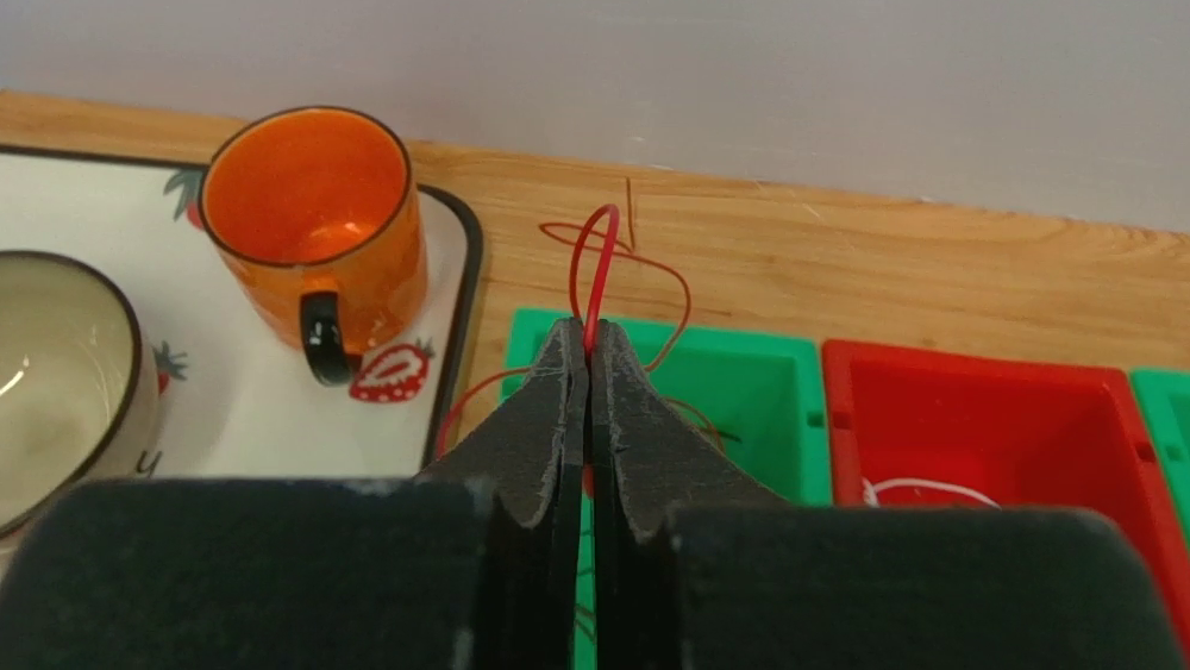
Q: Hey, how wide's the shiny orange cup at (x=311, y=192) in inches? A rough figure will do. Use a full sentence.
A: The real-world width of the shiny orange cup at (x=311, y=192) is close to 3 inches.
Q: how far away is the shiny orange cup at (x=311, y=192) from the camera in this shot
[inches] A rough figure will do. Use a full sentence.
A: The camera depth at the shiny orange cup at (x=311, y=192) is 15 inches.
